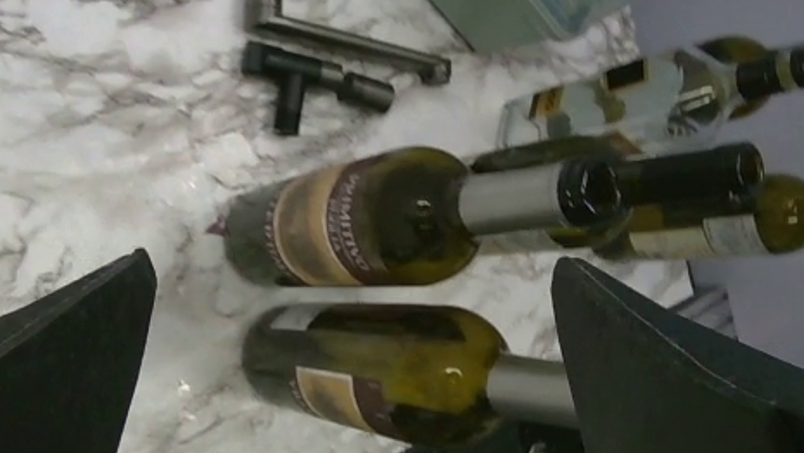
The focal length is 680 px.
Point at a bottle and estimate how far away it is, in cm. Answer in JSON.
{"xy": [408, 374], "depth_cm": 33.3}
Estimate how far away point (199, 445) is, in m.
0.452
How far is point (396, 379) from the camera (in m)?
0.337
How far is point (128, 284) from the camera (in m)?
0.134
